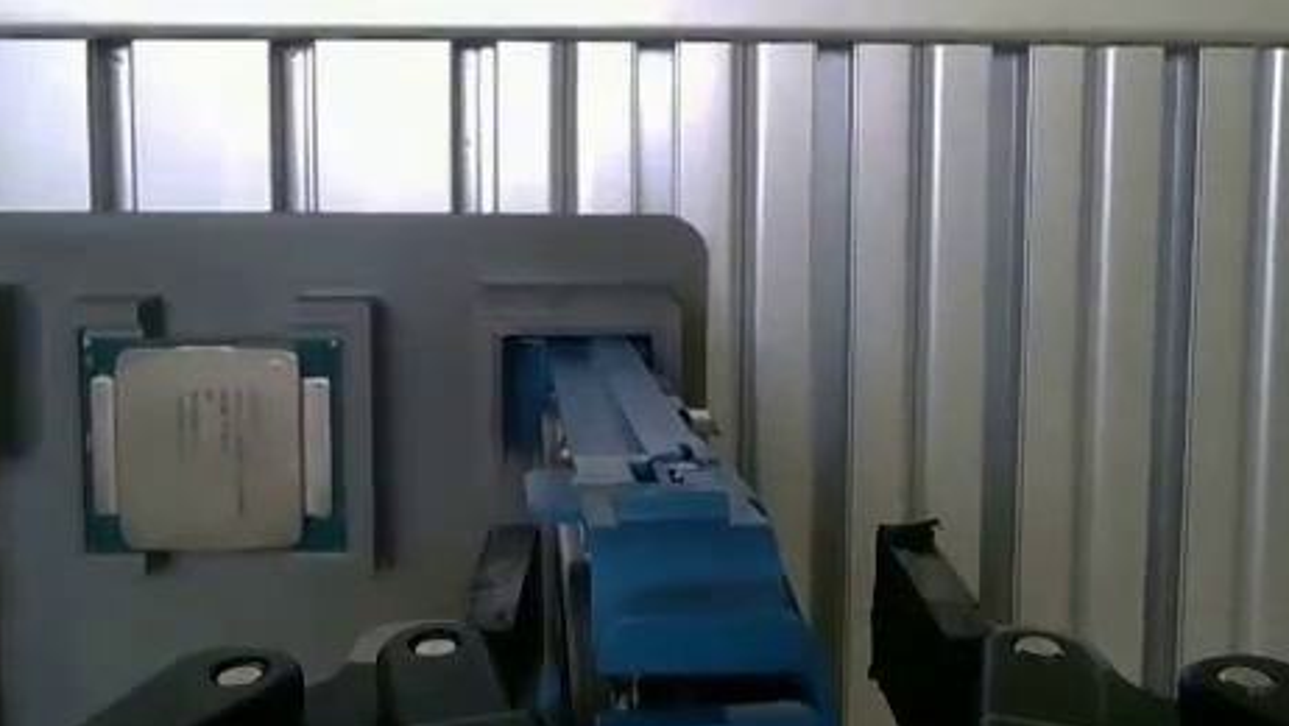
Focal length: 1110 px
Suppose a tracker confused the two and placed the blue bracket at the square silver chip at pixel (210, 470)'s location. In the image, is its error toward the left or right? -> Left
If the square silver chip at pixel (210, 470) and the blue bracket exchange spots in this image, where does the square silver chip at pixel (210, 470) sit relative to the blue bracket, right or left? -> Right
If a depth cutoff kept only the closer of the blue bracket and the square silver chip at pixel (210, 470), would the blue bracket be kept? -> Yes
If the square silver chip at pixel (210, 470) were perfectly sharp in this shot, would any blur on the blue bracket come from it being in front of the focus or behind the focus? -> In front of the focus
